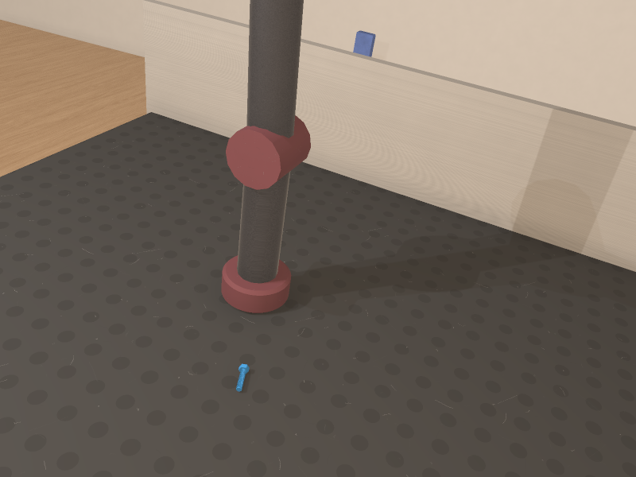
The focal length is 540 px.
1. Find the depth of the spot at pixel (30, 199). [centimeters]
approx. 78.1 centimetres
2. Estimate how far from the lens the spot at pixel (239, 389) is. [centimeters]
approx. 54.8 centimetres
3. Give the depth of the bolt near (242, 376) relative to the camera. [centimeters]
approx. 56.0 centimetres
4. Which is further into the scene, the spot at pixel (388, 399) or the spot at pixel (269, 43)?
the spot at pixel (388, 399)
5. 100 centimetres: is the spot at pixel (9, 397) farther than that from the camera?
no
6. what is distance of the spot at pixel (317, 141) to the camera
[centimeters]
approx. 97.7 centimetres
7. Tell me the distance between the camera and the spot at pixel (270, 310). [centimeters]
approx. 65.2 centimetres
